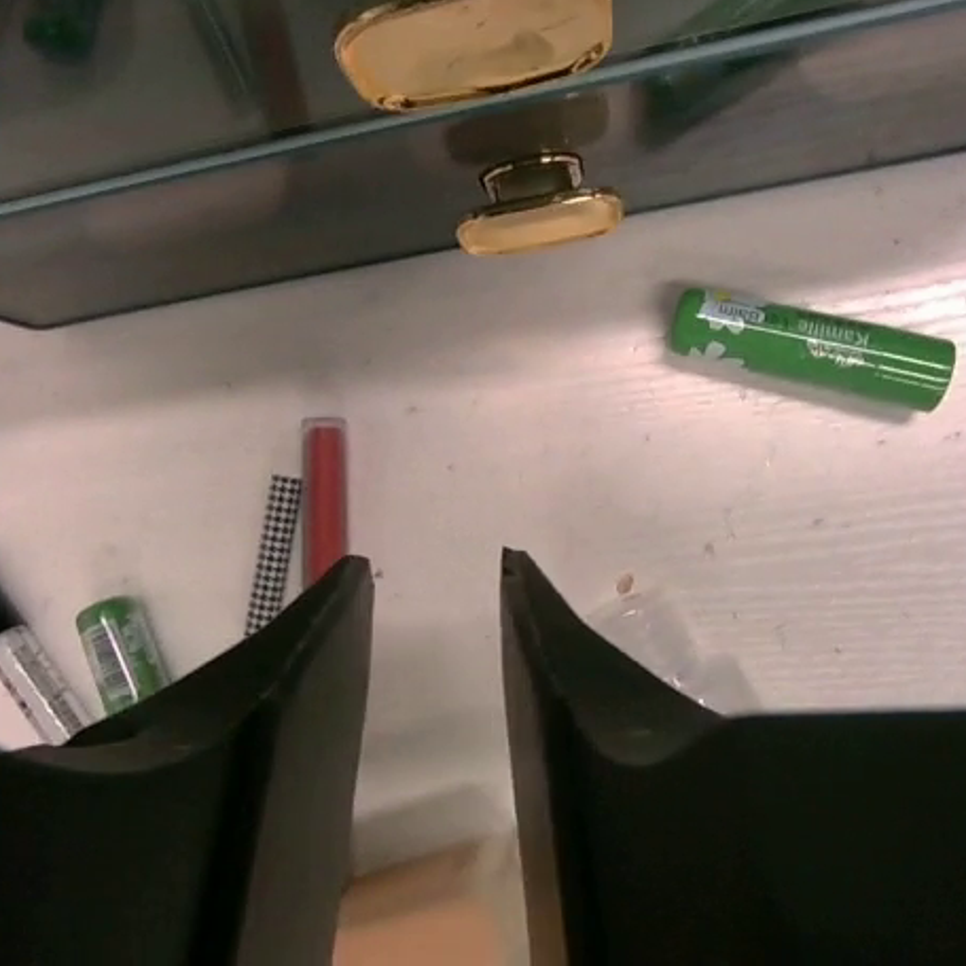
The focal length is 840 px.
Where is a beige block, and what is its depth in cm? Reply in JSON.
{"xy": [424, 914], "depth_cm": 20.6}
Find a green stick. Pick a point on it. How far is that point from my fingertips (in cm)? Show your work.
Where the fingertips would meet: pixel (434, 572), depth: about 14.9 cm
Green stick: pixel (810, 348), depth: about 20.9 cm
Forward = object depth - fingertip depth = 20.9 - 14.9 = 6.0 cm
Right of the fingertips: about 9.2 cm
Down from the fingertips: about -4.8 cm
Straight-line distance = sqrt(forward^2 + right^2 + down^2) = sqrt(6.0^2 + 9.2^2 + (-4.8)^2) = 12.0 cm
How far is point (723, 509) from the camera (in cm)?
22.6
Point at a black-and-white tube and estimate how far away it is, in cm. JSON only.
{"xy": [5, 638], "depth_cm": 25.6}
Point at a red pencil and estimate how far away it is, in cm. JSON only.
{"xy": [325, 490], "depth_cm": 23.9}
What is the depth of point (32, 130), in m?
0.136
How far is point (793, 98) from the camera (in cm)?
16.8
